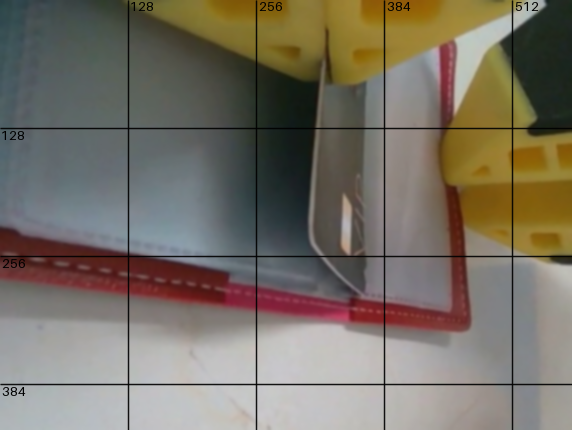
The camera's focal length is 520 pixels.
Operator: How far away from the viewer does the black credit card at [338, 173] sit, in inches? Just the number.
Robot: 3.9
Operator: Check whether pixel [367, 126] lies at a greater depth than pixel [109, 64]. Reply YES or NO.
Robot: YES
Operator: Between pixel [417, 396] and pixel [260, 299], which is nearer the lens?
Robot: pixel [260, 299]
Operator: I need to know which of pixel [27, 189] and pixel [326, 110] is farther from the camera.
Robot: pixel [326, 110]
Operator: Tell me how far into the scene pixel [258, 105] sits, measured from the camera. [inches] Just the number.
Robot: 4.0
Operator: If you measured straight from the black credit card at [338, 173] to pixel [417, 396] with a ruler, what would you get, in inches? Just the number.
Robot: 3.1
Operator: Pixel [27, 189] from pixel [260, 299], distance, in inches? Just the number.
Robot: 1.8
